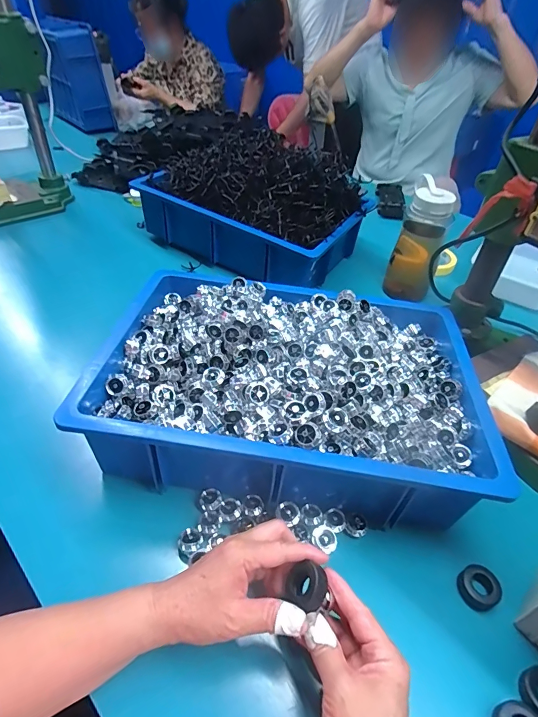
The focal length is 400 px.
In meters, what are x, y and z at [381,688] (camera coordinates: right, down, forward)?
(0.079, 0.230, 0.278)

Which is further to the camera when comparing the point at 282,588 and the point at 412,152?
the point at 412,152

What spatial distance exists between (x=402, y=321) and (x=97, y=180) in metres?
1.05

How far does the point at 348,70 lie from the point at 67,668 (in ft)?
6.17

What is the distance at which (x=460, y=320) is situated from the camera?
2.115ft

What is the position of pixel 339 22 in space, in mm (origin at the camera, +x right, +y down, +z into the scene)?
(348, -1658, 1963)

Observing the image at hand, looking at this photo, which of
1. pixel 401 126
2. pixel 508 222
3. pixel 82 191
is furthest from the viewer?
pixel 401 126

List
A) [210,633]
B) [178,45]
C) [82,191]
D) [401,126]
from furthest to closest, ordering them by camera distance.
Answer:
[178,45]
[401,126]
[82,191]
[210,633]

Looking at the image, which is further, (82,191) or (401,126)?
(401,126)

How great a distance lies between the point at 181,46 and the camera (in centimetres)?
214.1

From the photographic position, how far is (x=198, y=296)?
1.805ft

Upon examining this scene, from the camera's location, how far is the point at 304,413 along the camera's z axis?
0.39m

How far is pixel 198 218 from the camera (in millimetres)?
807

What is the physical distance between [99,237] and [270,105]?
164.2 centimetres

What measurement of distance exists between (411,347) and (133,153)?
3.779ft

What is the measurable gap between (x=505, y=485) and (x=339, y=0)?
2.46 meters

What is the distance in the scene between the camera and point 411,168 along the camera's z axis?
1.53m

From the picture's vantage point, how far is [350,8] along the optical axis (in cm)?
204.2

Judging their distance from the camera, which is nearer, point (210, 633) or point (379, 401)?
point (210, 633)

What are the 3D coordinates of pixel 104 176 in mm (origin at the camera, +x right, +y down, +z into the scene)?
(-506, -559, 1227)

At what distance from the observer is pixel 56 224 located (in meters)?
1.05

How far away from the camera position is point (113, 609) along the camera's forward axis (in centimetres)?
31.8

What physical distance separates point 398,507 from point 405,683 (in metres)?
0.15
